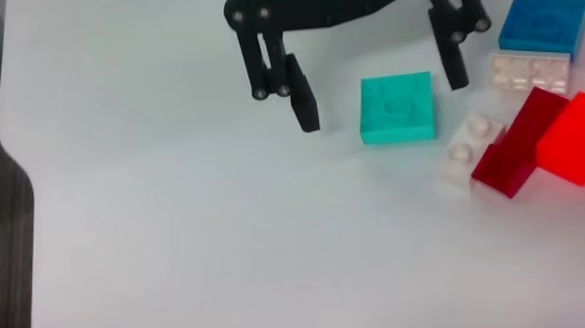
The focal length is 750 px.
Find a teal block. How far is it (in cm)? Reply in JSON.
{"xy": [398, 108], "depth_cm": 33.6}
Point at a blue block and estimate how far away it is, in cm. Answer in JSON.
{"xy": [544, 20], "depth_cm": 33.7}
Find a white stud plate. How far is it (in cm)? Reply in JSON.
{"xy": [467, 148], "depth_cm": 31.5}
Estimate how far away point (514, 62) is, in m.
0.332
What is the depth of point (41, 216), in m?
0.374
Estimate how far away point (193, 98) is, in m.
0.391
